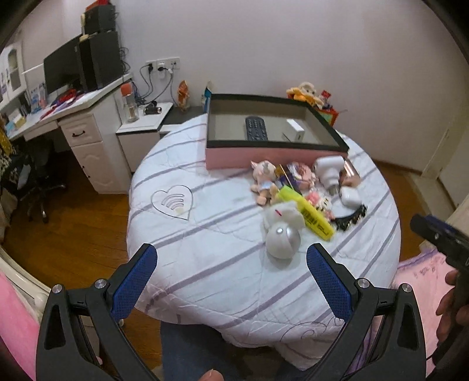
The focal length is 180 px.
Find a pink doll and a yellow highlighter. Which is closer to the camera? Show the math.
Pink doll: at (264, 175), depth ≈ 28.0 cm
Yellow highlighter: at (315, 220), depth ≈ 23.6 cm
Compare the depths: 23.6 < 28.0
Closer to the camera: yellow highlighter
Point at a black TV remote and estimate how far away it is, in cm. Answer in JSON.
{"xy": [256, 131], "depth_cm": 37.3}
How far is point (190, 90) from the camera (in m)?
1.13
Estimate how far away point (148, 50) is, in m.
0.85
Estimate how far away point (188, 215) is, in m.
0.25
